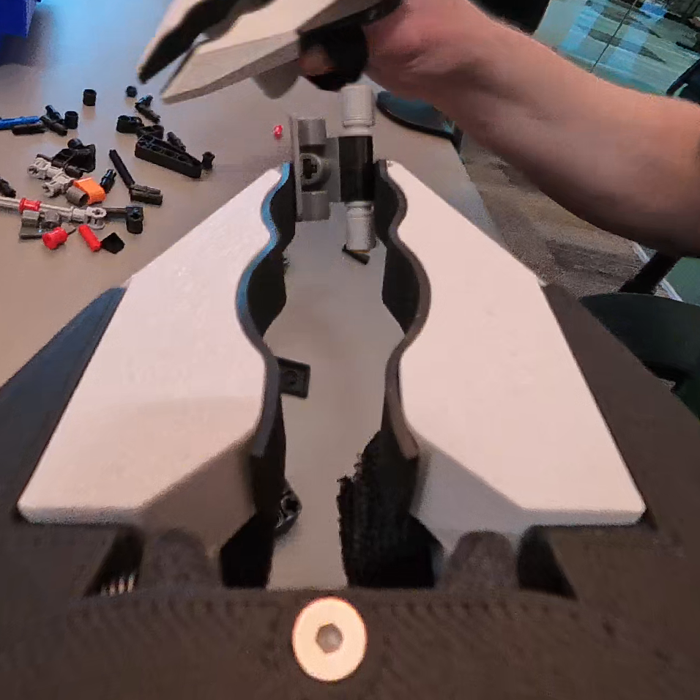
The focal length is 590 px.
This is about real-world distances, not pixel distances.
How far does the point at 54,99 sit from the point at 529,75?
0.940 feet

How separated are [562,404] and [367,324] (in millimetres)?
221

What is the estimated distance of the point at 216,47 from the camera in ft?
0.756

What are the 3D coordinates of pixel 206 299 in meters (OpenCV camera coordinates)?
(-0.022, -0.009, 0.091)

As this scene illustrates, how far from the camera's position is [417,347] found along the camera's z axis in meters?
0.084

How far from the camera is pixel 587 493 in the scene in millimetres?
70

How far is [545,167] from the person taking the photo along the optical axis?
0.375 meters

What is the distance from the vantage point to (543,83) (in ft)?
1.099

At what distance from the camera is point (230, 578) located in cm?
19.9

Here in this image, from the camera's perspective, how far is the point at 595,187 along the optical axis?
0.378 m

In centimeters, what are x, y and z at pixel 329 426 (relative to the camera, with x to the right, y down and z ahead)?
(-0.8, 2.7, 24.9)

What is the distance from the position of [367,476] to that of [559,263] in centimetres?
193.0

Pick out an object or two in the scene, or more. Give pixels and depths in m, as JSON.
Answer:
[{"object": "small Lego assembly", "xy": [313, 167], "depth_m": 0.134}]

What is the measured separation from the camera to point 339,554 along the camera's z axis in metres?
0.217
